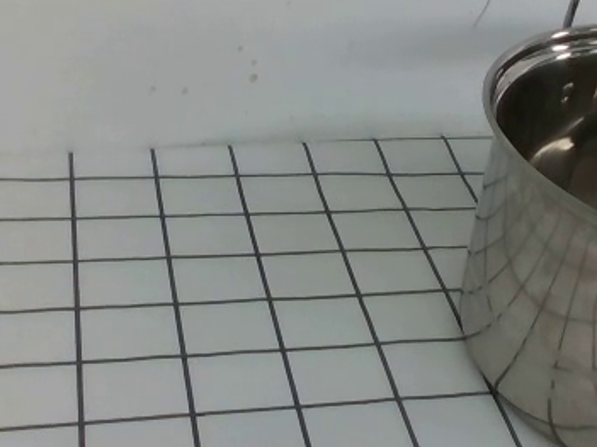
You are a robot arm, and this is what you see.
> From this vantage point, how far off is the spot at pixel 356,70?
67.0 centimeters.
> From this vantage point, how far off is the spot at pixel 45,271?
54.6 centimeters.
> From this vantage point, how far off is the spot at pixel 289,245?
58.3 centimeters.
> From this vantage point, how far off is the spot at pixel 395,315?
53.9 centimeters.
> From this vantage point, how far off is the spot at pixel 250,405?
47.6 centimeters.
> From this vantage point, how far off is the spot at pixel 490,73?
48.4 centimeters.
> In this picture, how far from the camera is the spot at pixel 58,177?
62.0 centimeters.
> What's the 3D distance the spot at pixel 58,177 to the spot at pixel 45,271?
9.0 centimeters.
